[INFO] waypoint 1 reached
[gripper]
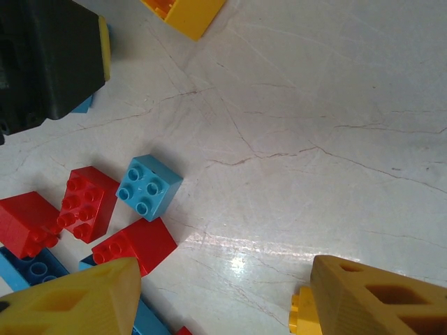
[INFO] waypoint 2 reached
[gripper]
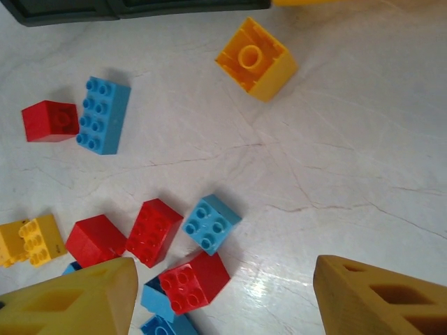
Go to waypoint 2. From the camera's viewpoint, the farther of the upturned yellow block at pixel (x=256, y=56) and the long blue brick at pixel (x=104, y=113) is the long blue brick.
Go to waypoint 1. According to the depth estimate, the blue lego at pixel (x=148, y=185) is 17 cm from the camera.
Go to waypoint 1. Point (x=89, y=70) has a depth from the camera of 15 cm.
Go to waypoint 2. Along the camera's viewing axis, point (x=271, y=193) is 20 cm out.
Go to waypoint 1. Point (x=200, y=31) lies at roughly 16 cm from the camera.
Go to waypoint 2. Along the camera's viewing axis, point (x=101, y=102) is 24 cm out.
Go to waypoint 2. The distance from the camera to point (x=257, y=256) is 21 cm.
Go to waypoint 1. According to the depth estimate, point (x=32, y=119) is 13 cm from the camera.
